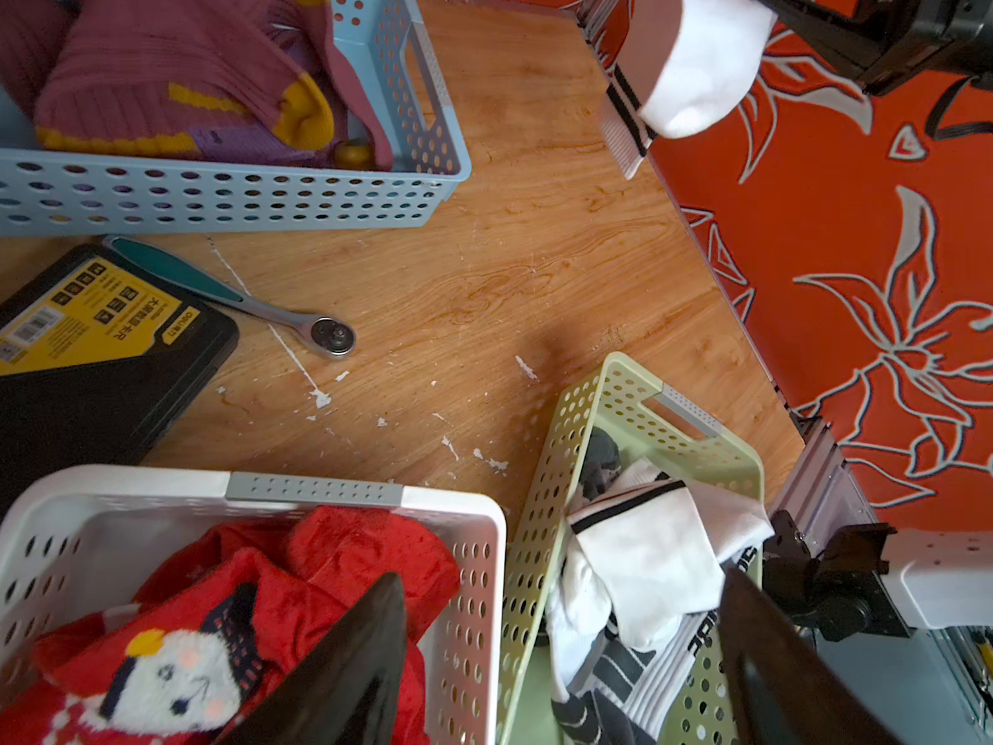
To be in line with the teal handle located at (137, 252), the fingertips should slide 26 cm to the left.
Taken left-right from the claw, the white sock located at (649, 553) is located 6 cm to the right.
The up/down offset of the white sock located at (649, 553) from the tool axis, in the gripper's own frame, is 15 cm down.
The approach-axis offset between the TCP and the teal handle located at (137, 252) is 20 cm.
